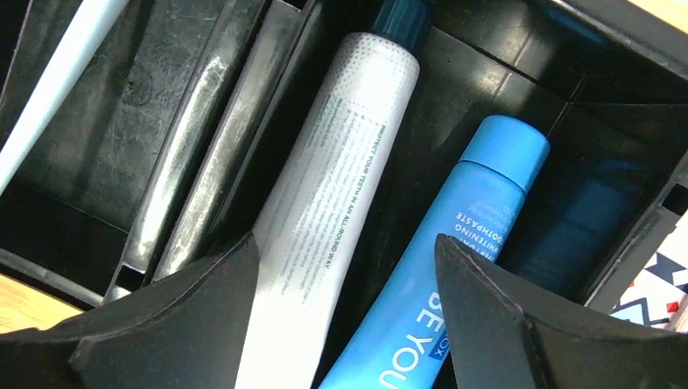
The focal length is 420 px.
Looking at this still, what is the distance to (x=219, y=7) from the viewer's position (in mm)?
175

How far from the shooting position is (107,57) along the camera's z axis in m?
0.180

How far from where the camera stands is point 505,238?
0.531 ft

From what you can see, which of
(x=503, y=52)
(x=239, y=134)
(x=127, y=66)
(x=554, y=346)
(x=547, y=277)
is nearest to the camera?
(x=554, y=346)

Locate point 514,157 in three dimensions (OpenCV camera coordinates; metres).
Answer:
(0.063, -0.014, 0.155)

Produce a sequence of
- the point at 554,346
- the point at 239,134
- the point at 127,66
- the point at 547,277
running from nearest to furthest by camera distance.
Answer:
the point at 554,346 < the point at 239,134 < the point at 547,277 < the point at 127,66

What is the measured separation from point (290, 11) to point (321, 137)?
0.047 m

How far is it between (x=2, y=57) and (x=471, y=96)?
19.5 cm

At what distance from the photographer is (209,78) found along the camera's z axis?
0.106 m

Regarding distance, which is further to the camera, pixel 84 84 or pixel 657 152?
pixel 84 84

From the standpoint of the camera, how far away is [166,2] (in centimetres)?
17.5

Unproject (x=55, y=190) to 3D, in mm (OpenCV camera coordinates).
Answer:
(-132, -2, 194)

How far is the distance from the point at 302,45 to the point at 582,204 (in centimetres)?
10.4

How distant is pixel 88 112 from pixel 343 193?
125mm

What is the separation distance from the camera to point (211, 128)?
0.358 ft

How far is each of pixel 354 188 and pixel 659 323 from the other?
167 millimetres

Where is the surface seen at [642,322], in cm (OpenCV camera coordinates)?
(14.1, 6.1, 19.5)

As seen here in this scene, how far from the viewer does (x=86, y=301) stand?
0.160m

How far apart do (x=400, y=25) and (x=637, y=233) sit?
9.6 cm

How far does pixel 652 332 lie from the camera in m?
0.065

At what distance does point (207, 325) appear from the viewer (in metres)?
0.096

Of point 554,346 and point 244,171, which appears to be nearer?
point 554,346

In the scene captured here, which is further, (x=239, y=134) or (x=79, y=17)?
(x=79, y=17)
